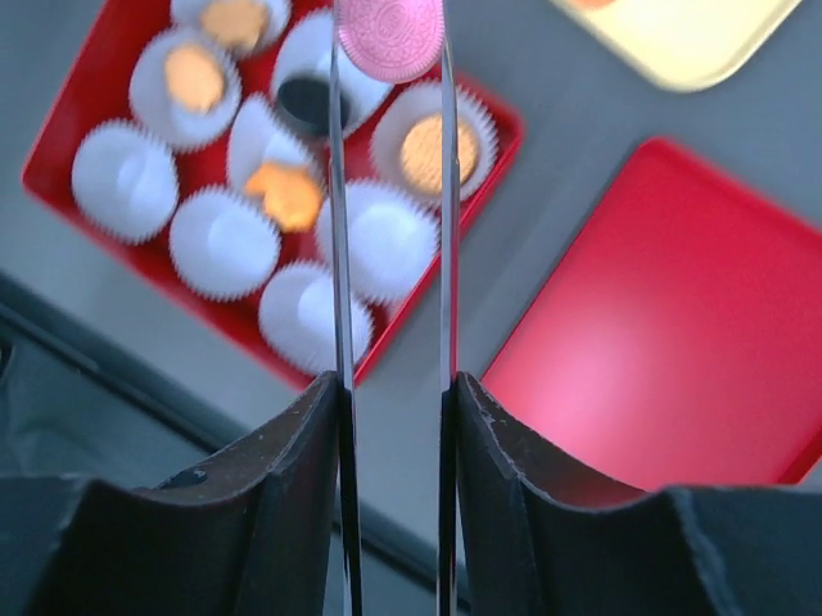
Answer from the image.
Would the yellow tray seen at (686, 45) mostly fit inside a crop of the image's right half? yes
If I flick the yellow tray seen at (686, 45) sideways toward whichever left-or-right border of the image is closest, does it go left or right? right
